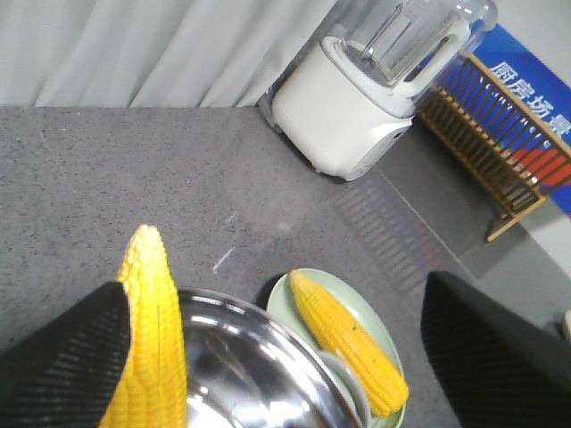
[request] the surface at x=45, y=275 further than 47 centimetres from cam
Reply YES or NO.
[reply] NO
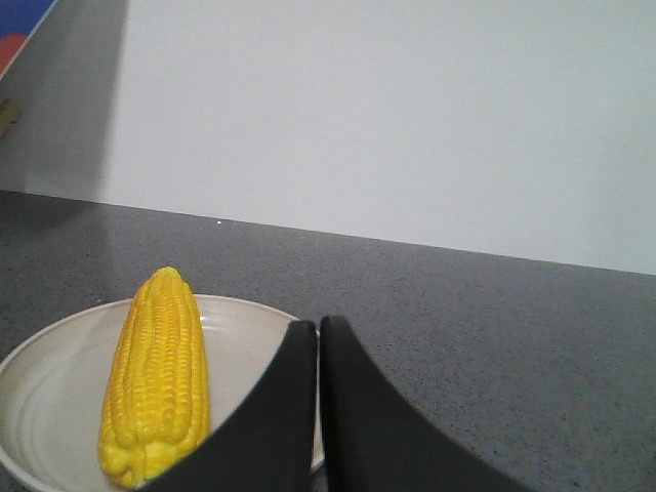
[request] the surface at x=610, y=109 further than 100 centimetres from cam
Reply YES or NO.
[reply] NO
